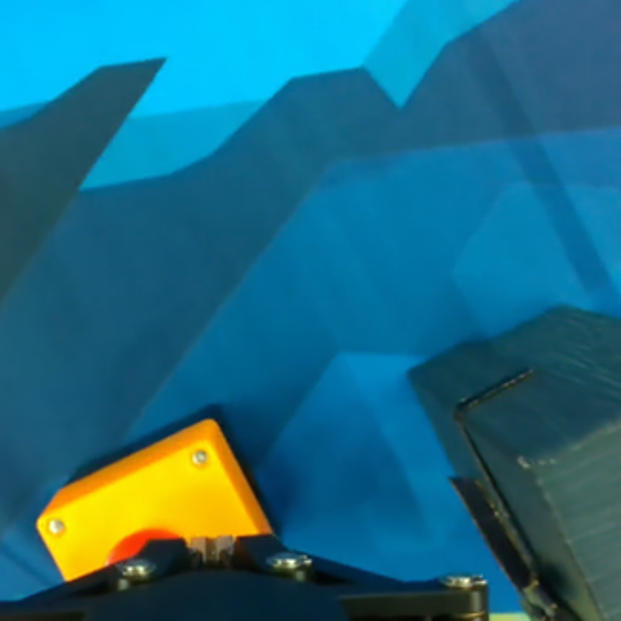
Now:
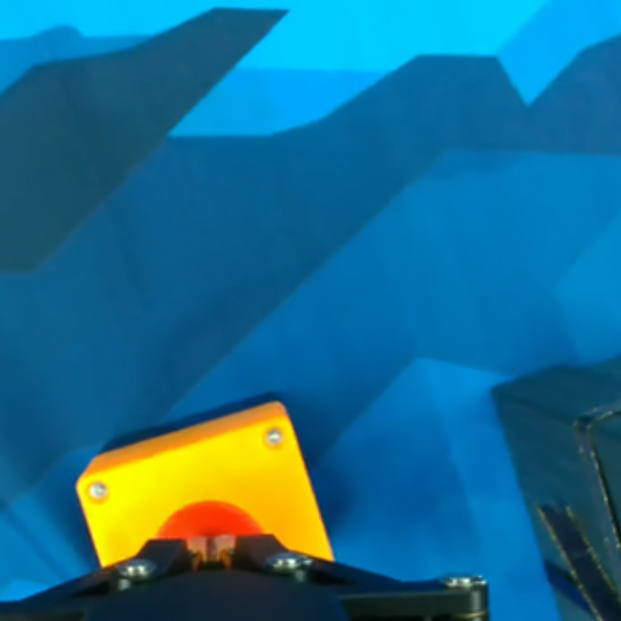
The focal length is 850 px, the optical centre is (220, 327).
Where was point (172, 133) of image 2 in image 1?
[82, 187]
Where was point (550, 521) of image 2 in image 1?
[461, 492]
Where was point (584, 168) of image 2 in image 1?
[462, 158]
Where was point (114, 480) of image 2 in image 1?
[68, 515]
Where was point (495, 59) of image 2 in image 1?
[363, 70]
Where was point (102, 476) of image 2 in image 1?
[59, 512]
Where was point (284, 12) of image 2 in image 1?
[162, 60]
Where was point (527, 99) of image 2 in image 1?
[399, 102]
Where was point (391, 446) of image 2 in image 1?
[327, 436]
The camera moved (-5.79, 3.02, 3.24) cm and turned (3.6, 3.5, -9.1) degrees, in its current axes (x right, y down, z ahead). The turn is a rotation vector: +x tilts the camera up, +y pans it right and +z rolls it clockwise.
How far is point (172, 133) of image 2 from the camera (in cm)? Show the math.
In image 1: (82, 187)
Lens distortion: small
With the camera's turn undone = (82, 187) rotated by (-3.6, -3.5, 9.1) degrees = (50, 216)
Shift in x = 50 - 172 = -122 px
Pixels from centre = 50 - 220 = -170 px
Depth = (focal length * move right - pixels from centre * move ahead) / shift = (850 * (-5.79) - (-170) * 3.24) / (-122) = (-4921.5 - (-550.8)) / (-122) = -4370.7 / (-122) = 35.8 cm
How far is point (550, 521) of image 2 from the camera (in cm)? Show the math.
In image 1: (461, 492)
Lens distortion: small
With the camera's turn undone = (461, 492) rotated by (-3.6, -3.5, 9.1) degrees = (376, 577)
Shift in x = 376 - 550 = -174 px
Pixels from centre = 376 - 220 = 156 px
Depth = (focal length * move right - pixels from centre * move ahead) / shift = (850 * (-5.79) - 156 * 3.24) / (-174) = (-4921.5 - 505.44) / (-174) = -5426.94 / (-174) = 31.2 cm
